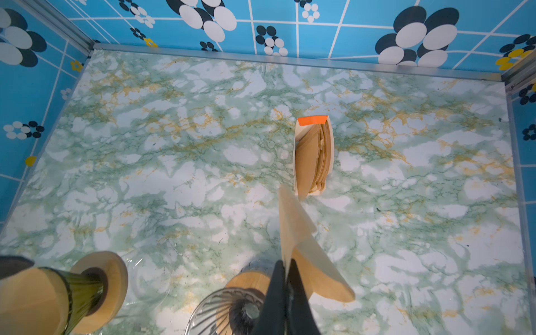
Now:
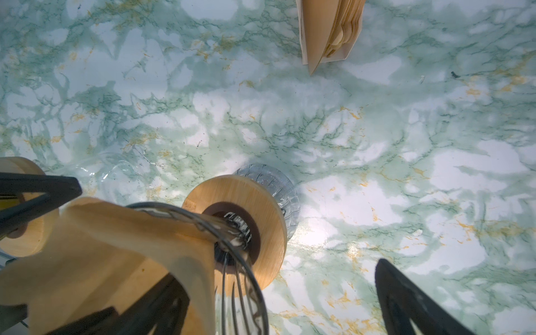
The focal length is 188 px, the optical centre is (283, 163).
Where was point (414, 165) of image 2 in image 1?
[364, 264]
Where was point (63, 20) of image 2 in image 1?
[139, 150]
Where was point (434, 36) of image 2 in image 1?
[365, 188]
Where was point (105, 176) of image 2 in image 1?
[137, 263]
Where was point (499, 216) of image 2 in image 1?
[419, 303]
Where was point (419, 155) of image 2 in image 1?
[366, 257]
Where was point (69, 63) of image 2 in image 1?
[134, 176]
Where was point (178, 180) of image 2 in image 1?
[198, 269]
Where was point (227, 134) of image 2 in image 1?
[242, 235]
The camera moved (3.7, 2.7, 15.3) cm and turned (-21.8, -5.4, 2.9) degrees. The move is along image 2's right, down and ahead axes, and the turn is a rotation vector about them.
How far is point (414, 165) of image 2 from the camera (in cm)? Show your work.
In image 1: (364, 264)
Lens distortion: small, but non-square pixels can throw off triangulation
Depth ~ 22.0 cm
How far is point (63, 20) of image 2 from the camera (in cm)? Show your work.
In image 1: (139, 150)
Lens distortion: small, but non-square pixels can throw off triangulation
Depth ~ 30.5 cm
